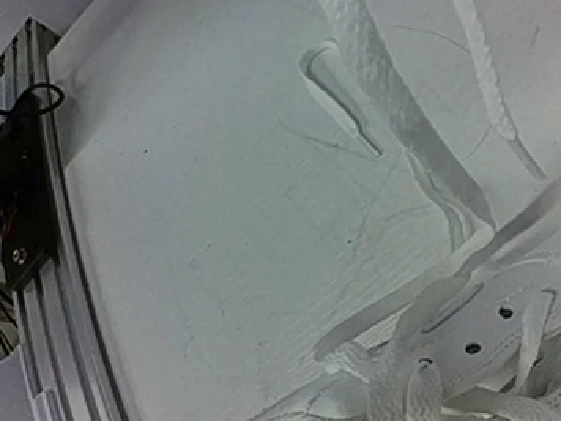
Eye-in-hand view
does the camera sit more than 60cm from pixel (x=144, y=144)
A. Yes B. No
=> B
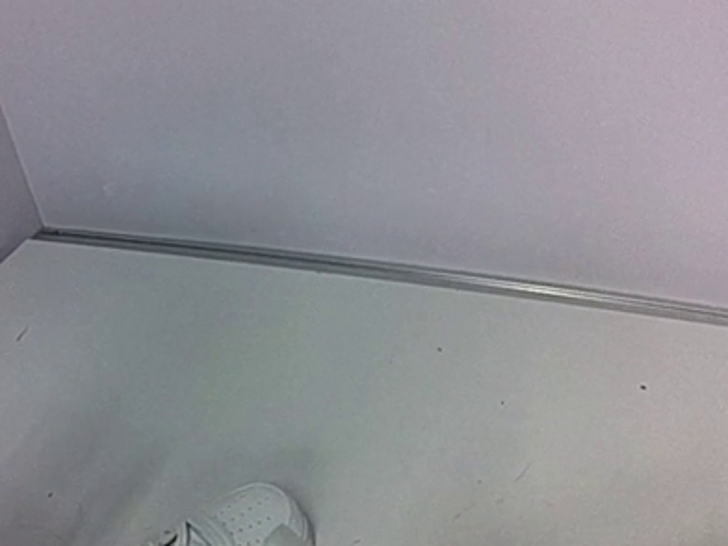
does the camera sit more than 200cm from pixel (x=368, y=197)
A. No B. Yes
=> A
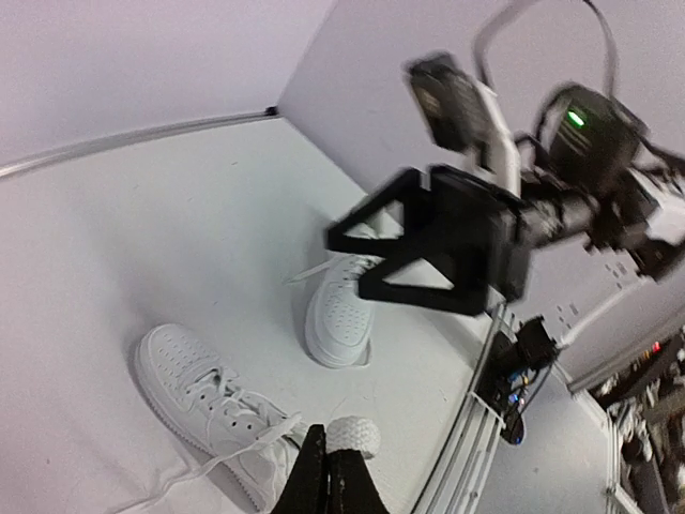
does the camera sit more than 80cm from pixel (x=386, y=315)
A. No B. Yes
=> A
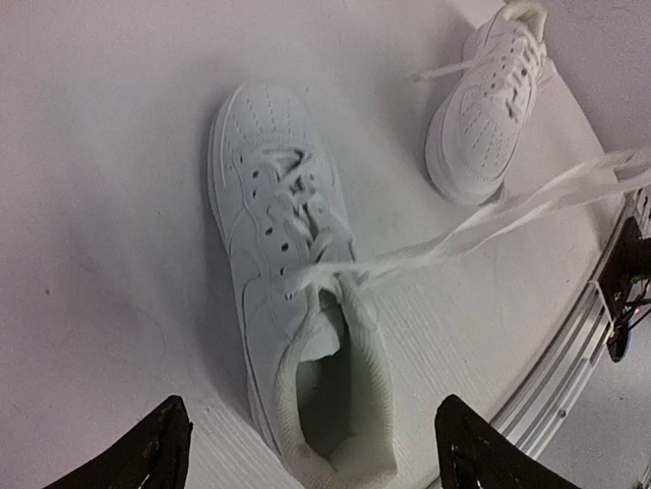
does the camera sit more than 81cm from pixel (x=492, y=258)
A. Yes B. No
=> B
